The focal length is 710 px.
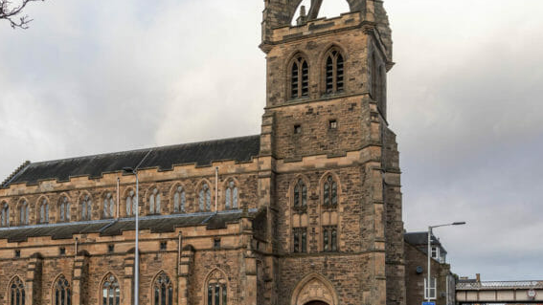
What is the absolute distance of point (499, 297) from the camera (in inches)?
3053

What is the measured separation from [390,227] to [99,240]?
1959cm

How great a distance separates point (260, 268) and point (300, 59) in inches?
596

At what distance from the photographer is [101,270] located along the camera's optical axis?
158ft

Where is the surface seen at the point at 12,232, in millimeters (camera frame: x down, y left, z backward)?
(6344, 20359, -55309)

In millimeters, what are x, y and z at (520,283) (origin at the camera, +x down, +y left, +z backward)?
(13646, -25932, -76123)

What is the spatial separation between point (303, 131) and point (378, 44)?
8.87 metres

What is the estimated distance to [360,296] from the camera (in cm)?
4410

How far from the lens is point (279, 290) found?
4639 centimetres

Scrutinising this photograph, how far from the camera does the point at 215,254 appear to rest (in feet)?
146

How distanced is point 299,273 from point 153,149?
57.2ft

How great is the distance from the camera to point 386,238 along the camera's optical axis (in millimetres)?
46216

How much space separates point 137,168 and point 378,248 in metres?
20.1

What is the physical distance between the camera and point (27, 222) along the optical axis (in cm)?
5666

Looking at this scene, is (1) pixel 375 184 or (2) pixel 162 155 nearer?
(1) pixel 375 184

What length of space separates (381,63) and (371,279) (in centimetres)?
1685

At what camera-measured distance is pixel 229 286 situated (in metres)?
43.9

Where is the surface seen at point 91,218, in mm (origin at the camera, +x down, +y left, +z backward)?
(5079, 13831, -54202)

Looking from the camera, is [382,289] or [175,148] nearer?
[382,289]

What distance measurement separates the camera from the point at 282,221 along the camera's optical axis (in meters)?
47.4

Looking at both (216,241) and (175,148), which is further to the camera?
(175,148)
